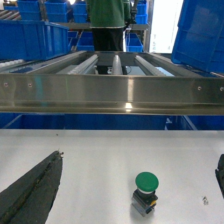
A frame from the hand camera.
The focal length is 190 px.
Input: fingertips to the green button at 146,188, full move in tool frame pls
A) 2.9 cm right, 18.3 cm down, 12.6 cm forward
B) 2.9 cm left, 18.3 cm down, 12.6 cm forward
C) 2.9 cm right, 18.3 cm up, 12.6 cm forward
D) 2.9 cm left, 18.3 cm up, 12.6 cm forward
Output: A
